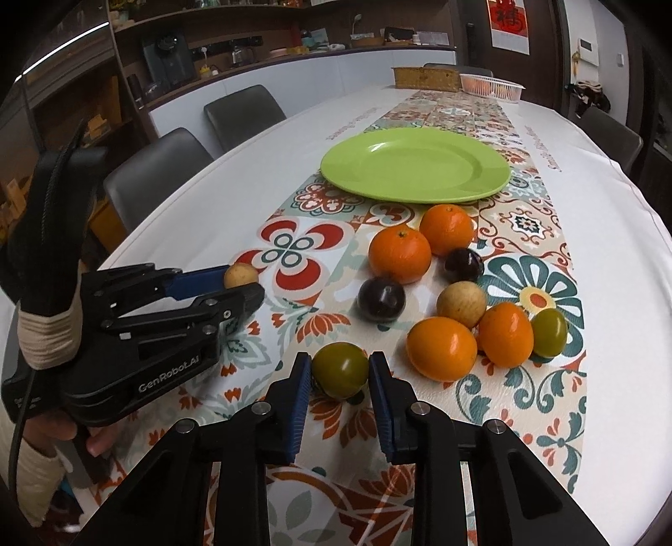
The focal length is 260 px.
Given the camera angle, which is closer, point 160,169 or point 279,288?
point 279,288

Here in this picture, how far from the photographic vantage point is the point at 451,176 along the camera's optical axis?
24.3 centimetres

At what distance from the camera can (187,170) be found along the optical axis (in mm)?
683

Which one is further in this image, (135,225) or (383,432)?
(135,225)

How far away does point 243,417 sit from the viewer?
69 millimetres

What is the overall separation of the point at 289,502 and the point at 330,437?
4.3 centimetres

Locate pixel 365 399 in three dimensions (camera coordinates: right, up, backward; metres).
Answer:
(0.013, -0.057, -0.125)

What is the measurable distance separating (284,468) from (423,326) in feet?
0.33

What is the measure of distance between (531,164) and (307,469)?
42.3 cm

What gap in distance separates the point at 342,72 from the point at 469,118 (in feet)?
5.58

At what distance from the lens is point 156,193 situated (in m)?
0.63

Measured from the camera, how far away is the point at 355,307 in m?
0.16

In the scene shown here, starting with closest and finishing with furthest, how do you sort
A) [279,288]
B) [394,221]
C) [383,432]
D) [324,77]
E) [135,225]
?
1. [383,432]
2. [279,288]
3. [394,221]
4. [135,225]
5. [324,77]

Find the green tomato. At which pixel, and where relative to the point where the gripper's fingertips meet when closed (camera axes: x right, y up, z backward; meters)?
(339,369), offset (-0.001, 0.002, 0.023)

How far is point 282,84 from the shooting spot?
3.503 feet

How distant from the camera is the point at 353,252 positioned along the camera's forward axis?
196 mm

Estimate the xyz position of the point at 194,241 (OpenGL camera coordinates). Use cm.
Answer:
(-16.6, 5.4, -25.9)

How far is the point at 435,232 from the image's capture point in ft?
0.53
